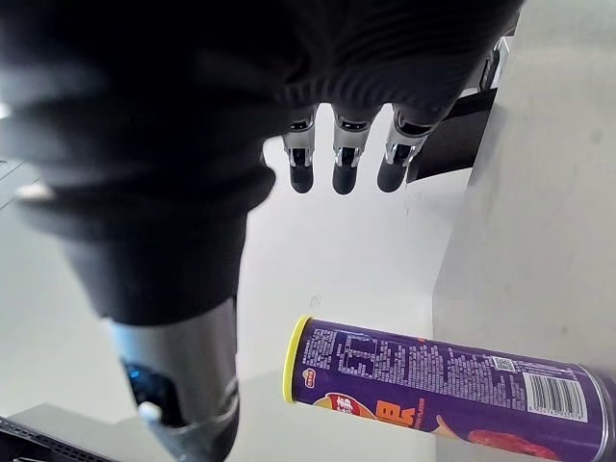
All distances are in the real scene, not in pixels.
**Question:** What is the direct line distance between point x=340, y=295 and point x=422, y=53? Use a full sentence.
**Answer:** A string stretched from point x=340, y=295 to point x=422, y=53 would measure 67.0 centimetres.

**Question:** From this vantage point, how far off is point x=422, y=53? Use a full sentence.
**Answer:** Point x=422, y=53 lies at roughly 6.4 centimetres from the camera.

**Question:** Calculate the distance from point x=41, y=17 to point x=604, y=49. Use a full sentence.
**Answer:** As the crow flies, point x=41, y=17 to point x=604, y=49 is 26.8 centimetres.

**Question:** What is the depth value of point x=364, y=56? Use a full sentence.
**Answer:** The distance from the camera to point x=364, y=56 comes out to 6.4 centimetres.

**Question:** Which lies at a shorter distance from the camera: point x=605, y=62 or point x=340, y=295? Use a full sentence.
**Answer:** Measured from the camera, the closer of point x=605, y=62 and point x=340, y=295 is point x=605, y=62.

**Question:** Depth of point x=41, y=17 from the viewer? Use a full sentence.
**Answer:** From the viewpoint of this photo, point x=41, y=17 is 4.2 centimetres away.

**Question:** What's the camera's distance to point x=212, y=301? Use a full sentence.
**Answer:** The estimated depth of point x=212, y=301 from the camera is 6.8 centimetres.

